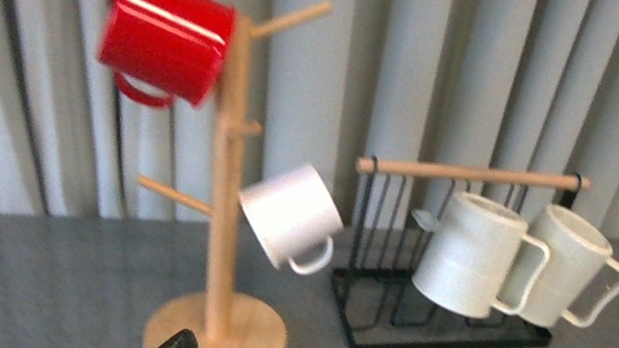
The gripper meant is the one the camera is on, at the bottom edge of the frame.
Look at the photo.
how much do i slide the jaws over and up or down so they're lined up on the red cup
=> Left: 12.2 centimeters, up: 1.6 centimeters.
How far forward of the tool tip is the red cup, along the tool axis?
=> About 24.0 centimeters.
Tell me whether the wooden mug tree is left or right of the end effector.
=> Left.
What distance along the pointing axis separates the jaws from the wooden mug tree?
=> About 27.9 centimeters.
